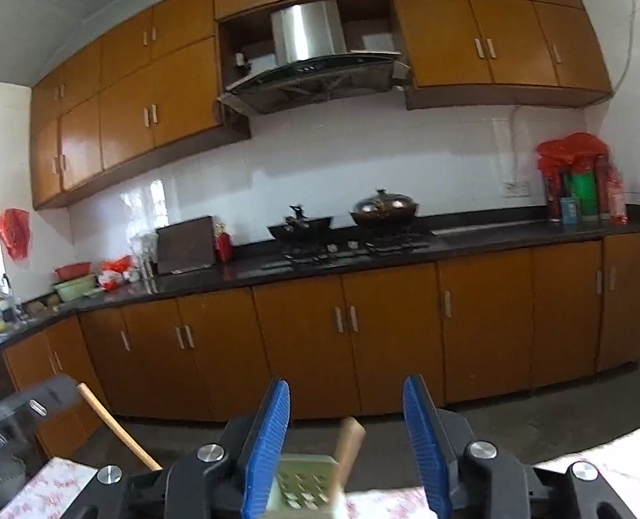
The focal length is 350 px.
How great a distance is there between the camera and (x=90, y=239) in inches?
87.90

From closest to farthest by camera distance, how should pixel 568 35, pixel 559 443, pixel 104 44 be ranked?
pixel 559 443 < pixel 568 35 < pixel 104 44

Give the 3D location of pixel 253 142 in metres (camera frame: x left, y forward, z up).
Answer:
(0.390, 1.933, 0.682)

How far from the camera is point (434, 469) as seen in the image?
7.1 centimetres

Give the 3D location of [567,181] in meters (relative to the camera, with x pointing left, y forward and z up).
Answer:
(-1.304, 1.509, 0.464)

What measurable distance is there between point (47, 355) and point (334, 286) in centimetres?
152.3

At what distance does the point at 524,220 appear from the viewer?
5.628 feet

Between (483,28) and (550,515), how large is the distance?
6.126ft

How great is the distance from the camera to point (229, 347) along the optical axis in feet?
4.912

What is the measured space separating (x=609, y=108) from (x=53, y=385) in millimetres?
2251

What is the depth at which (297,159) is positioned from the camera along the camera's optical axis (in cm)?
190.5

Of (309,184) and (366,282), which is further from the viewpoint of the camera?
(309,184)

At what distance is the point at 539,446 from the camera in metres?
1.015

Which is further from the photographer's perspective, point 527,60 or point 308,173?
point 308,173

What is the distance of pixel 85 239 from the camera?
7.356 ft

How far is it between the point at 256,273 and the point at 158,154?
37.52 inches

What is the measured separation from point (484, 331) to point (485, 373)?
20.8 cm

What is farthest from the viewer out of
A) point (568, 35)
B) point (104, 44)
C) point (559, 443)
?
point (104, 44)

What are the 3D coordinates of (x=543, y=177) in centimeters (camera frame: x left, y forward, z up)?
(-122.5, 163.3, 49.7)

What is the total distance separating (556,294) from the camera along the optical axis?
123.0 centimetres

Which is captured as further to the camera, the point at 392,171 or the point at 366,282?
the point at 392,171

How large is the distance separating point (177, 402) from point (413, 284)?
1.318 metres

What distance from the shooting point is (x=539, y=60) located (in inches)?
49.85
